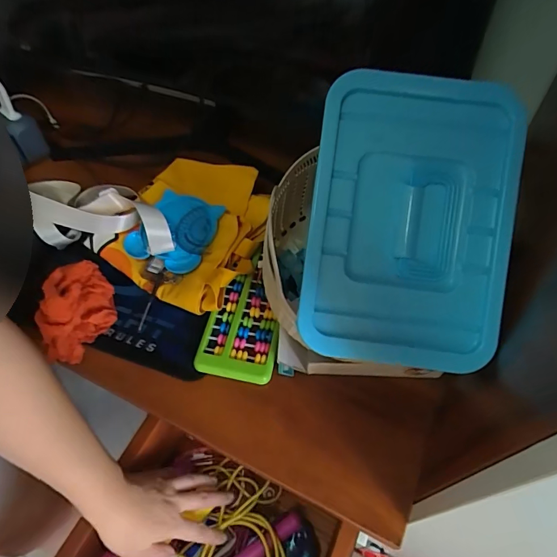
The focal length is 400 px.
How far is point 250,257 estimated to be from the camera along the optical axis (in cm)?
53.6

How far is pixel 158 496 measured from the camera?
1.425 feet

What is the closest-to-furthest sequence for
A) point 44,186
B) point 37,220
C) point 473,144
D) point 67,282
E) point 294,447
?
1. point 473,144
2. point 294,447
3. point 67,282
4. point 37,220
5. point 44,186

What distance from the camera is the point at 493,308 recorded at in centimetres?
30.7

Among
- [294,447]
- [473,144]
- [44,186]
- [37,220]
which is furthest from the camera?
[44,186]

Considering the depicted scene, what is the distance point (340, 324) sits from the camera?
1.017 ft

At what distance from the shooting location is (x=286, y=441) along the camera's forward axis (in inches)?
16.61

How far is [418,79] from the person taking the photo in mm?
302

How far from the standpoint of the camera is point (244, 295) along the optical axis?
52.1 cm

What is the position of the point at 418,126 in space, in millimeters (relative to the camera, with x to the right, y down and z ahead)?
(106, -115, 302)

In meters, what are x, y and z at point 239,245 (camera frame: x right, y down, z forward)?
(-0.052, -0.043, 0.520)

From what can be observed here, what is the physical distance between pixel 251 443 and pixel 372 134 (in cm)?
32.4

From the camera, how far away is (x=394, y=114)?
11.89 inches

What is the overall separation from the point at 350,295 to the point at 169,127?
0.581 meters

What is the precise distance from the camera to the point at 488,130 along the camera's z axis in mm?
298

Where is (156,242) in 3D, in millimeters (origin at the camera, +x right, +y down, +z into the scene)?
(-164, -48, 534)

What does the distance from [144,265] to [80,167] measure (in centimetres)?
29.3

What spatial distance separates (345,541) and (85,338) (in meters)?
0.383

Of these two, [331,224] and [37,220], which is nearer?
[331,224]

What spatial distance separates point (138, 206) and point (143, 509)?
36.1cm

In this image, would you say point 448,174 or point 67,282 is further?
point 67,282

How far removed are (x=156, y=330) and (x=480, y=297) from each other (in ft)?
1.216

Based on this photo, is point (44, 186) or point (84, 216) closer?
point (84, 216)
